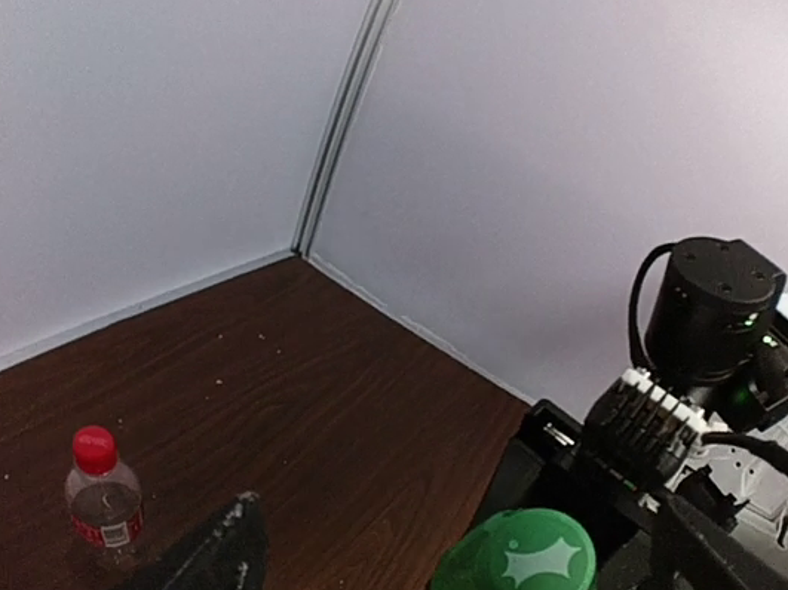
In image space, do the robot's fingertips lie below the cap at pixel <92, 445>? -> yes
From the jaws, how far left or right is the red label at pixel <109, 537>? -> 25.0 cm left
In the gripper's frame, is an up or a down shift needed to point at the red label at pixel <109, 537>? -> down
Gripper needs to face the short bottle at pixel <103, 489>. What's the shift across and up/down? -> 24.0 cm left, then 15.5 cm down
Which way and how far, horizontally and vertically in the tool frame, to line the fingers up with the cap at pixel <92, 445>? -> 23.4 cm left, then 11.8 cm down
